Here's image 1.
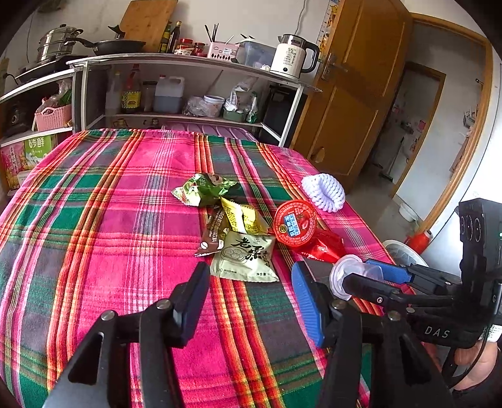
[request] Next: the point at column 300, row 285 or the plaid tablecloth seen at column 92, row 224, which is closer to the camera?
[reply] the point at column 300, row 285
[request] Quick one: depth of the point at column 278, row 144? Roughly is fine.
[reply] approximately 105 centimetres
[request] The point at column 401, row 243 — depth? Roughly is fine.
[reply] approximately 37 centimetres
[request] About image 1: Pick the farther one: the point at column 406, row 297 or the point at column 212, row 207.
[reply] the point at column 212, row 207
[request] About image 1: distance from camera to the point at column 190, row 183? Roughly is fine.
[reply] approximately 22 centimetres
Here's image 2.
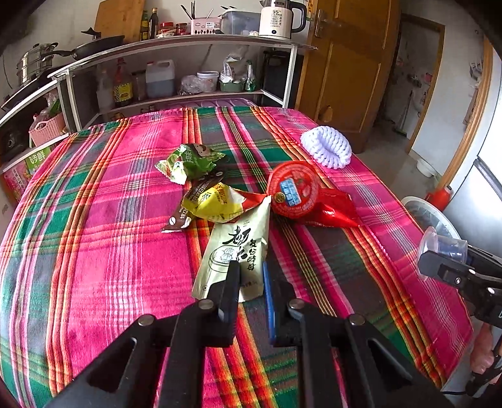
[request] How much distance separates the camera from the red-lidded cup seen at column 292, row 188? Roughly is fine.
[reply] approximately 15 centimetres
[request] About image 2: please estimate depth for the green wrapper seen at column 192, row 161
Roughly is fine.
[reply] approximately 19 centimetres
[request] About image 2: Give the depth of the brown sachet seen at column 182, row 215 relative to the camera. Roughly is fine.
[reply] approximately 16 centimetres
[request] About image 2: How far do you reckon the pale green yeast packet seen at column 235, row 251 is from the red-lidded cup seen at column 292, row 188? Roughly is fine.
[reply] approximately 6 centimetres
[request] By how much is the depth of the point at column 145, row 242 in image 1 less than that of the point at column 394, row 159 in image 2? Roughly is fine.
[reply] 147 centimetres
